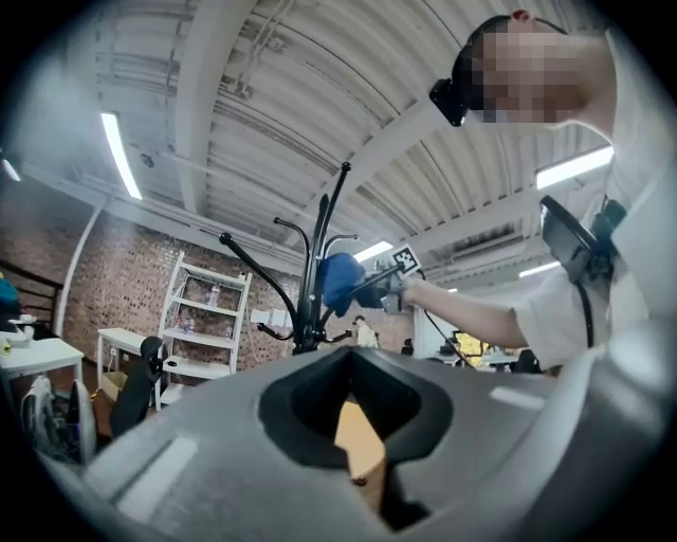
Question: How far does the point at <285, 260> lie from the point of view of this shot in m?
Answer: Looks like 2.77 m.

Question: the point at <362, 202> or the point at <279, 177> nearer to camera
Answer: The point at <279, 177>, by the look of it.

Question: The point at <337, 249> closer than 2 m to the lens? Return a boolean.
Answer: false

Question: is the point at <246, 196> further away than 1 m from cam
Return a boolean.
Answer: true

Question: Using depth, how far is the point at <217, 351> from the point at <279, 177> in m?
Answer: Best guess: 2.40 m.

